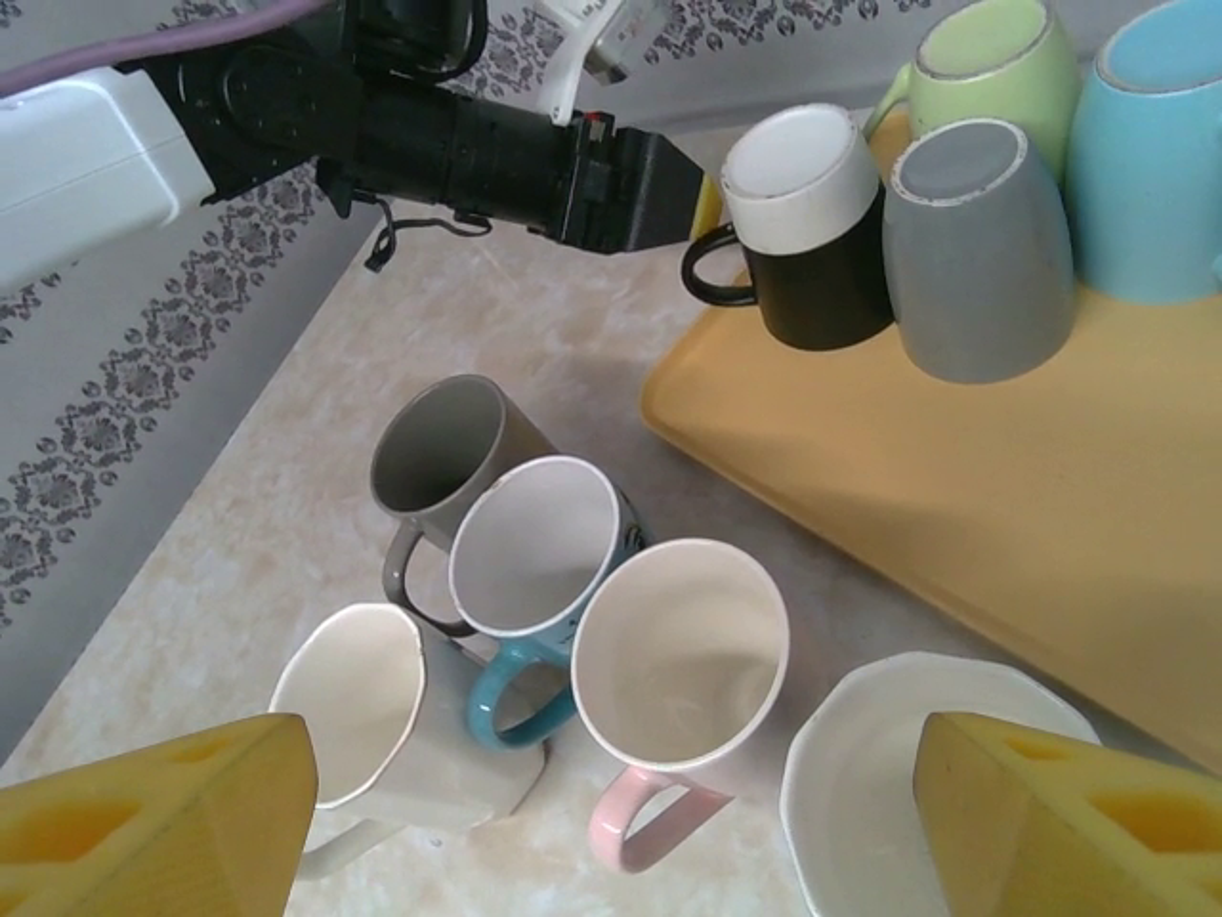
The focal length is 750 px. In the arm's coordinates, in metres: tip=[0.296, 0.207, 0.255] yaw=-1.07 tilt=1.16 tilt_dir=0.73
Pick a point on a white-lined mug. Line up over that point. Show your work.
White-lined mug: at (863, 786)
Spot straight below the gripper: (872, 896)
Gap right in the image ≈ 0.002 m
Gap up in the image ≈ 0.027 m
Image right, in the arm's axes = (cos(yaw), sin(yaw)) = (cos(-1.07), sin(-1.07)) = (0.480, -0.877)
Image up, in the arm's axes = (-sin(yaw), cos(yaw)) = (0.877, 0.480)
Move = gap right × image right + gap up × image up = 0.002 × (0.480, -0.877) + 0.027 × (0.877, 0.480) = (0.025, 0.011) m
New position = tip + move = (0.296, 0.207) + (0.025, 0.011) = (0.321, 0.218) m
Distance to move = √(0.025² + 0.011²) = 0.027 m
Lined up before the move (within 0.02 m)? 0.027 ≥ 0.02, so no
